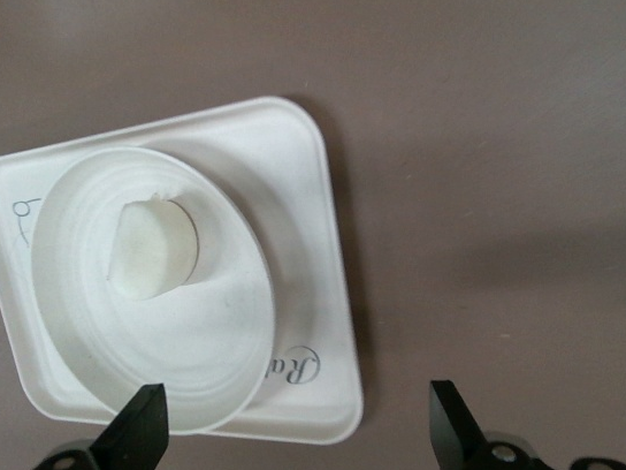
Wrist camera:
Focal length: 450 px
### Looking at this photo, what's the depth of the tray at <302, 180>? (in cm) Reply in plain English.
I'd estimate 26.2 cm.

